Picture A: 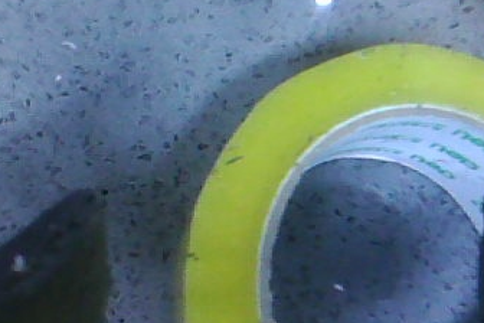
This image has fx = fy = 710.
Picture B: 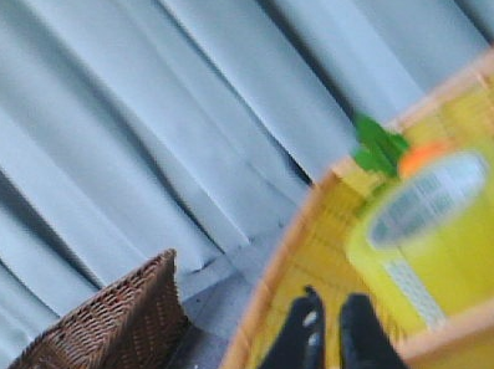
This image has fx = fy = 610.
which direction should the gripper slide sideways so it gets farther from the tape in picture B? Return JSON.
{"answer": "left"}

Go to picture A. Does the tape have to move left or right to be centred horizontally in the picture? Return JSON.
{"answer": "left"}

